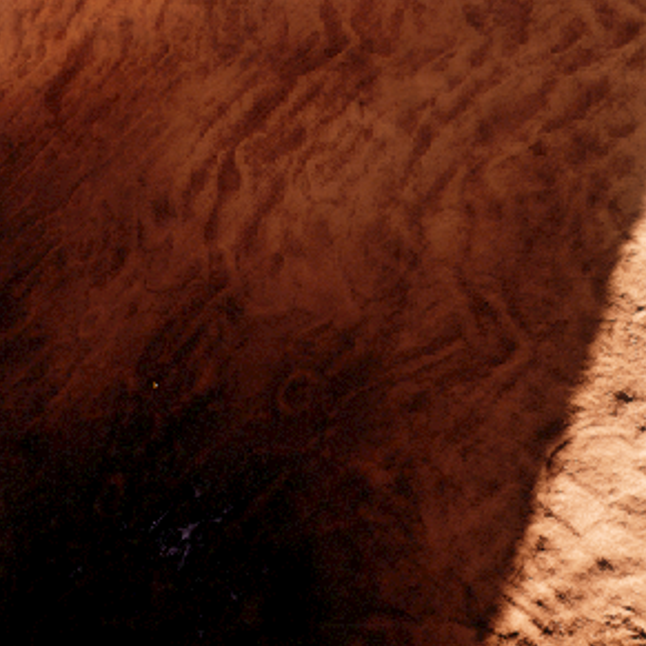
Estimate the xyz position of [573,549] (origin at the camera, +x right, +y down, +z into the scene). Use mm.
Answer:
(737, 669, 2123)

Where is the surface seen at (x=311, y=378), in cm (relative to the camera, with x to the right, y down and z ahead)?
(-5, 22, 282)

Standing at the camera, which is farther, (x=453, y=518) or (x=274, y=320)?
(x=274, y=320)

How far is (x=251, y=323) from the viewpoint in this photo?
3.12m

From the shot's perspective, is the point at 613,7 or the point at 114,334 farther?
the point at 114,334

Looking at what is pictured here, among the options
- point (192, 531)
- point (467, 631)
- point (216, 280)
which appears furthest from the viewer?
point (216, 280)

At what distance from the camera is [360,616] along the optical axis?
2338 millimetres

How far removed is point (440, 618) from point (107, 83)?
12.9 feet

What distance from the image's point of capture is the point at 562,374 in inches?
93.2

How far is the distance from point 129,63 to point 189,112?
917 mm

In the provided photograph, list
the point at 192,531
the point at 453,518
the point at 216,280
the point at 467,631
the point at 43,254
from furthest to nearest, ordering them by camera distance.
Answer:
the point at 43,254, the point at 216,280, the point at 192,531, the point at 453,518, the point at 467,631

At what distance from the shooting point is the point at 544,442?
2297mm

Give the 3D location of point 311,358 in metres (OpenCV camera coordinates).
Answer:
(-0.05, 0.14, 2.87)

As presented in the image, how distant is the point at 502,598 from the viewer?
2.16m

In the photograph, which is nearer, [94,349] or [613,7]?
[613,7]

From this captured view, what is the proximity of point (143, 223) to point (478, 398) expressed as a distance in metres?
2.18

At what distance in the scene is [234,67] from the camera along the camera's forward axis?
4.01 meters

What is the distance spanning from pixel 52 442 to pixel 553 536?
2367 millimetres

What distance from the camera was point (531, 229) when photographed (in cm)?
266

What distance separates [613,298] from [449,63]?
1434 millimetres

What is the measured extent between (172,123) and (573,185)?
2.38 metres

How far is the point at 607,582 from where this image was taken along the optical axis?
80.8 inches

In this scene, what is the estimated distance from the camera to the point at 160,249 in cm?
365
